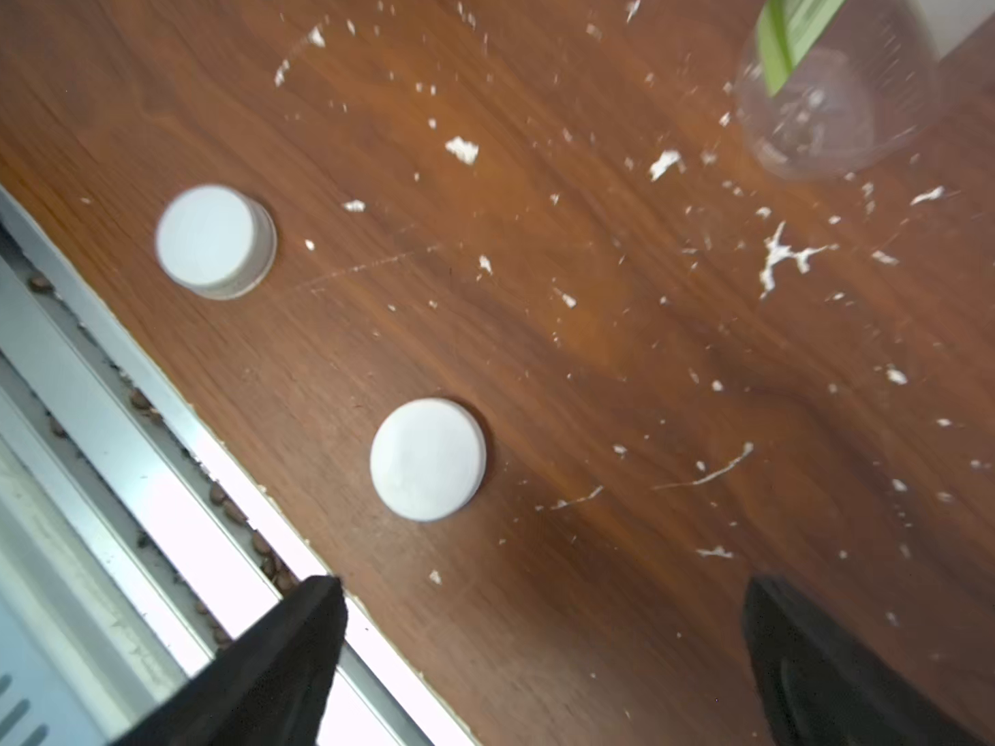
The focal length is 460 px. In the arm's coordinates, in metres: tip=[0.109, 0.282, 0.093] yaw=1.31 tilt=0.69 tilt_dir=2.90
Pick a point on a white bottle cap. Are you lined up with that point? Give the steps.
White bottle cap: pixel (427, 449)
Spot straight below the gripper: (529, 535)
Gap right in the image ≈ -0.038 m
Gap up in the image ≈ 0.029 m
Image right, in the arm's axes = (cos(yaw), sin(yaw)) = (cos(1.31), sin(1.31)) = (0.258, 0.966)
Image up, in the arm's axes = (-sin(yaw), cos(yaw)) = (-0.966, 0.258)
Move = gap right × image right + gap up × image up = -0.038 × (0.258, 0.966) + 0.029 × (-0.966, 0.258) = (-0.038, -0.029) m
New position = tip + move = (0.109, 0.282) + (-0.038, -0.029) = (0.071, 0.253) m
Distance to move = √((-0.038)² + (-0.029)²) = 0.048 m
Lined up (within 0.02 m)? 0.048 ≥ 0.02, so no
